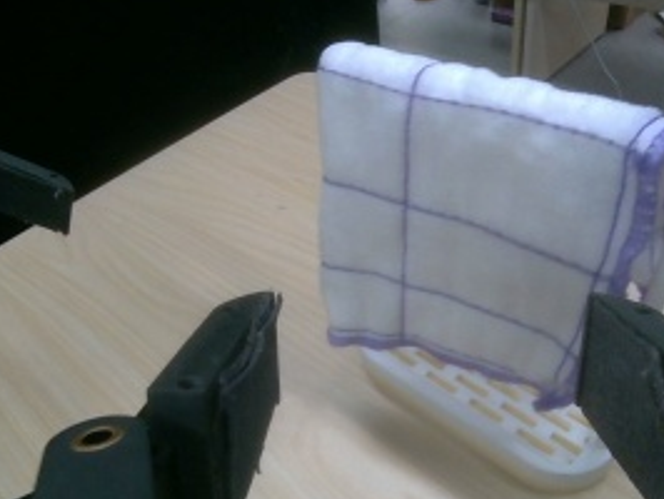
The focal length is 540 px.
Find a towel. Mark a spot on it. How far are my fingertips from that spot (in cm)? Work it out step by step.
Where the fingertips would meet: at (421, 323), depth ≈ 11.2 cm
Towel: at (498, 195), depth ≈ 19.4 cm
Forward = object depth - fingertip depth = 19.4 - 11.2 = 8.2 cm
Right of the fingertips ≈ 3.4 cm
Down from the fingertips ≈ -4.1 cm
Distance = √(forward² + right² + down²) = √(8.2² + 3.4² + (-4.1)²) = 9.8 cm
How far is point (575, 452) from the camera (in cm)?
28.4
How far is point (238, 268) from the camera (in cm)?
43.4
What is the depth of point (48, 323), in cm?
41.7
